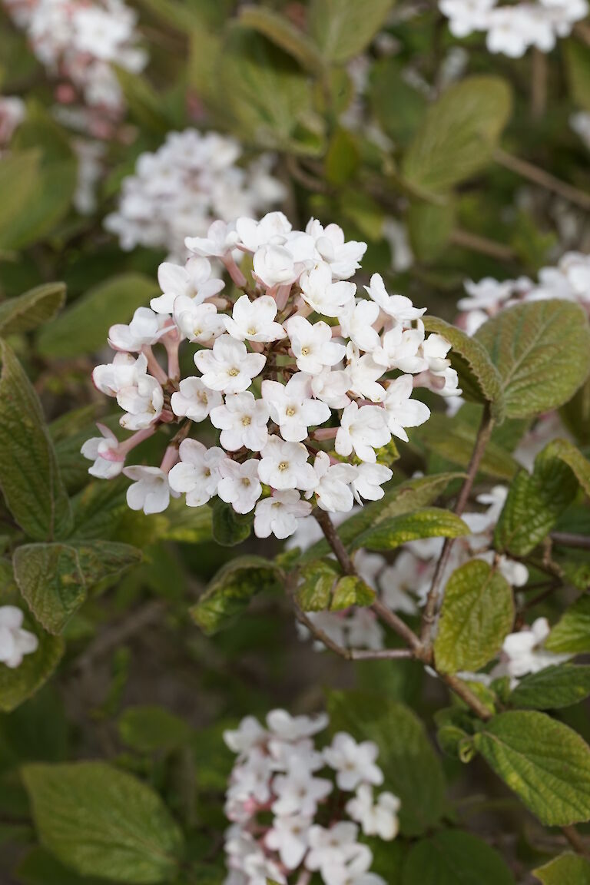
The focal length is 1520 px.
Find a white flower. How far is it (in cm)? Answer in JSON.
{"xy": [185, 283], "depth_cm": 29.0}
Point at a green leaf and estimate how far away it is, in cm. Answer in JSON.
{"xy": [387, 508], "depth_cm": 30.7}
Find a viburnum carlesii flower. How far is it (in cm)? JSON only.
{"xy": [228, 366], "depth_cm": 27.2}
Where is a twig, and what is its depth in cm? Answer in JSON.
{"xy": [459, 512], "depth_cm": 31.6}
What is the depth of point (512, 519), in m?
0.322
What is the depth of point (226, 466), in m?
0.269
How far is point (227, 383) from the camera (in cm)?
27.0
